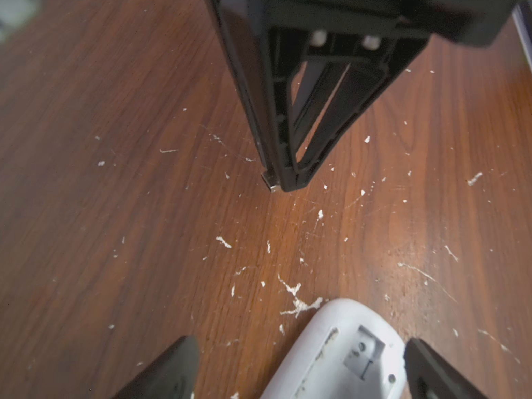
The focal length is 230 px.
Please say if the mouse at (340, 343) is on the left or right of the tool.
Right.
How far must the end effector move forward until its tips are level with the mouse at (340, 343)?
About 11 millimetres.
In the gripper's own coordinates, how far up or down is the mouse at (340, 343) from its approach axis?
19 millimetres down.
